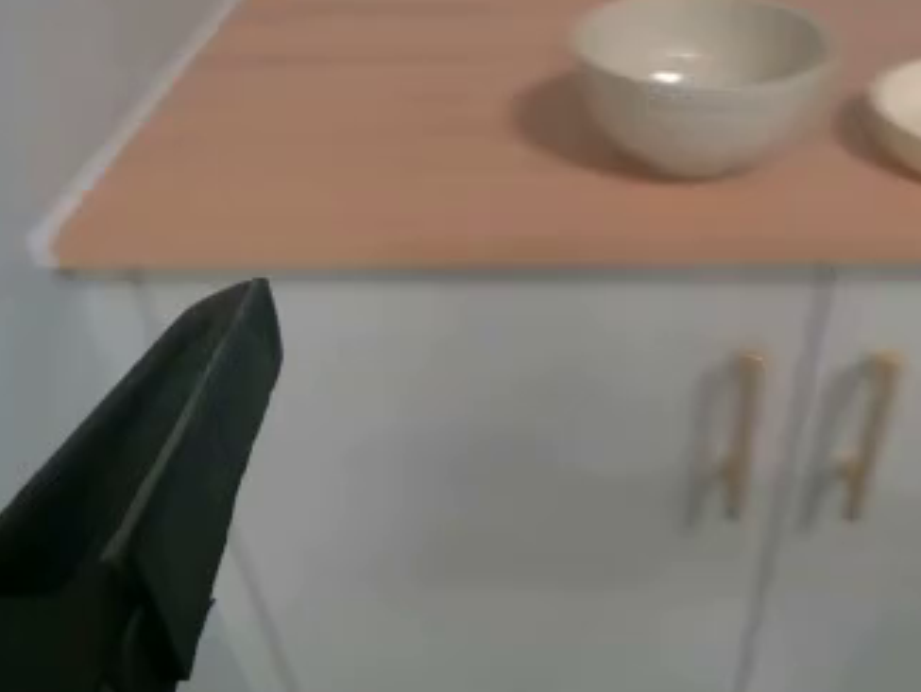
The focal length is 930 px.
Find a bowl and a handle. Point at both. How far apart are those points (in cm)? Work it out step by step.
Bowl: at (707, 63), depth ≈ 56.5 cm
Handle: at (882, 367), depth ≈ 54.3 cm
Difference across the image ≈ 21.1 cm
Depth difference = 56.5 − 54.3 = 2.2 cm
Straight-line distance = √(difference across the image² + depth difference²) = √(21.1² + 2.2²) = 21.2 cm
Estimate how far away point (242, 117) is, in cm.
56.0
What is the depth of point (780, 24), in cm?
54.4
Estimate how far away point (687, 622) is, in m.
0.732
